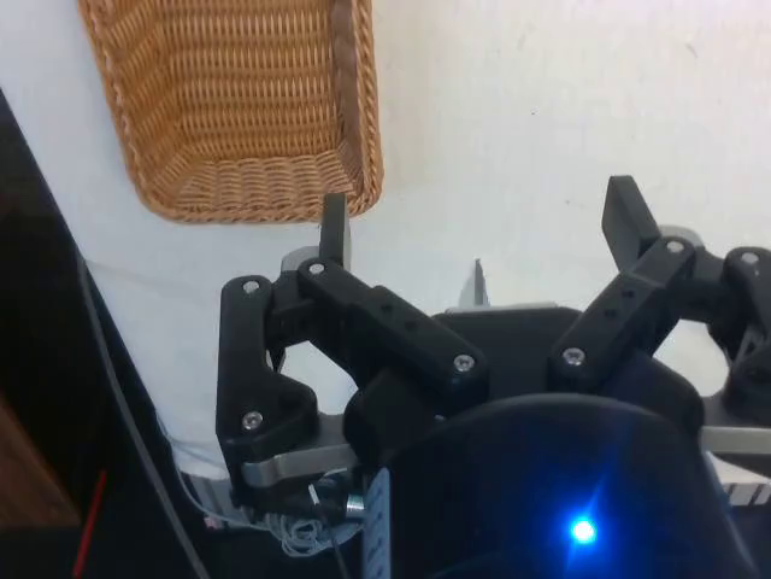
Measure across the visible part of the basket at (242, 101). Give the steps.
True size ≈ 18.9 cm
Opposite edges: (112, 111), (377, 111)
Size in pixels = 377 - 112 = 265 px
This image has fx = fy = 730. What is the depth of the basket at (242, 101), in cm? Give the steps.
Distance = focal length × true size / size in pixels = 730 × 18.9 / 265 = 52.1 cm
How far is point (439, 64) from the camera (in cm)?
56.7
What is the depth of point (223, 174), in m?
0.610
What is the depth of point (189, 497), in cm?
103.2
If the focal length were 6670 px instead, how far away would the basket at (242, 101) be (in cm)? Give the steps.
Distance = focal length × true size / size in pixels = 6670 × 18.9 / 265 = 475.7 cm
